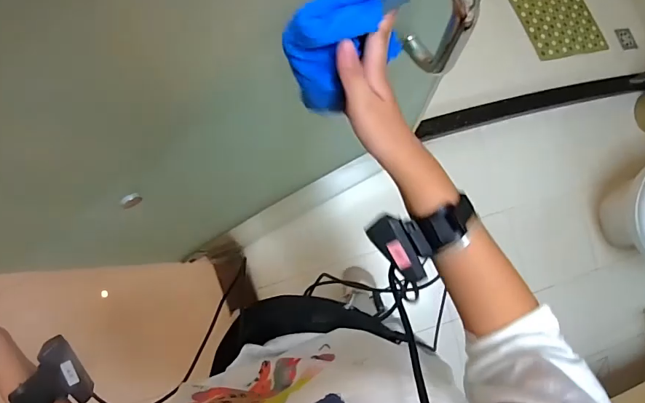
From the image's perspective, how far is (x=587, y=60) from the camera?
137.7cm

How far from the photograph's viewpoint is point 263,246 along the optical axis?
137.2cm

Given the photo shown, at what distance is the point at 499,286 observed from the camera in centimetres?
37.7

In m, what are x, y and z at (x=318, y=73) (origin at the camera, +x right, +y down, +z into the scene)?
(-0.002, -0.114, 0.384)

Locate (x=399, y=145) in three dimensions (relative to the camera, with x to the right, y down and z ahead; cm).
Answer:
(6.5, -4.9, 37.7)

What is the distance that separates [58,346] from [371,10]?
409mm

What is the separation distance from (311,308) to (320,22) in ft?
1.100

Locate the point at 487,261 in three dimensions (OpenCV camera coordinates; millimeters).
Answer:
(148, 49, 379)

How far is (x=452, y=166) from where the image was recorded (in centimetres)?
123.8

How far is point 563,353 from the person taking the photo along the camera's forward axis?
325 millimetres

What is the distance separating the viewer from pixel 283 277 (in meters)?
1.297

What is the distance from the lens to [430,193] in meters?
0.383

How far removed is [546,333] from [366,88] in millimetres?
263

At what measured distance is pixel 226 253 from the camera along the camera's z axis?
1.356 metres

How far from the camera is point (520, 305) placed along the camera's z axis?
376 millimetres
